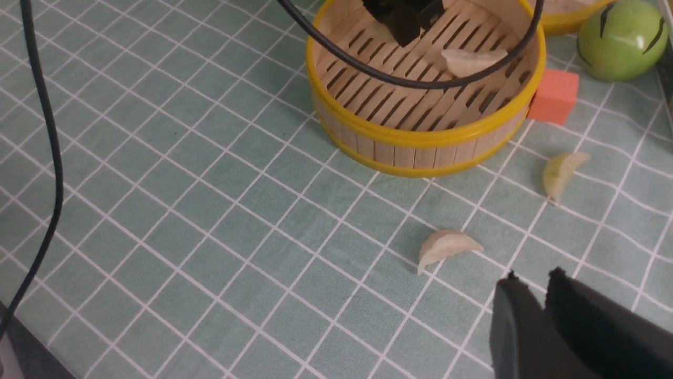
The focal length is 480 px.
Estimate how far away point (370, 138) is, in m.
0.417
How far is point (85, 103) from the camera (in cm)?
53.3
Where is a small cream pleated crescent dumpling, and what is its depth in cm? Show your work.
Location: (447, 242)
Edges: (439, 230), (448, 256)
Span in the image = sqrt((448 - 439)**2 + (256 - 230)**2) = 28 px
Real span ~ 2.4 cm
Distance = focal length * real span / span in the image = 480 * 2.4 / 28 = 41.1 cm
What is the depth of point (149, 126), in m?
0.511
